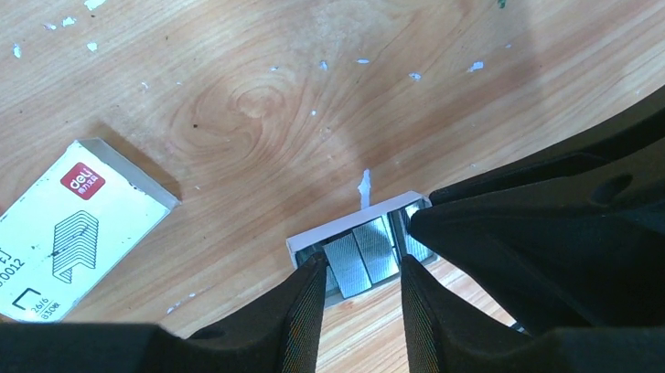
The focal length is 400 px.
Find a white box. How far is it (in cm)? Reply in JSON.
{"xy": [91, 207], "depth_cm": 11.2}
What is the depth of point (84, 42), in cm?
11.1
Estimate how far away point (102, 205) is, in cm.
11.3
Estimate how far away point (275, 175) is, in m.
0.143
